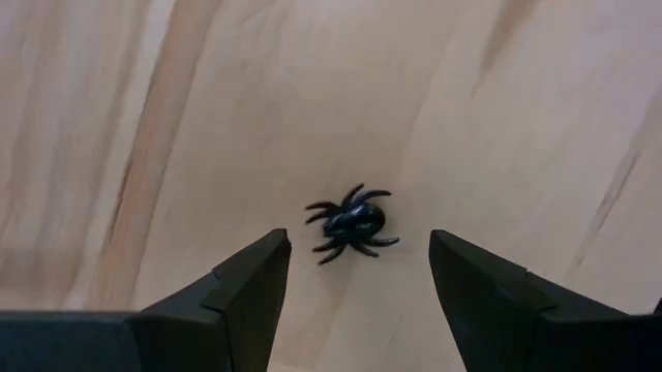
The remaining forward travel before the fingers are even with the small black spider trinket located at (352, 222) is 1.6 centimetres.
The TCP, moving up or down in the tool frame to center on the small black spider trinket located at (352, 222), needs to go 0.1 centimetres up.
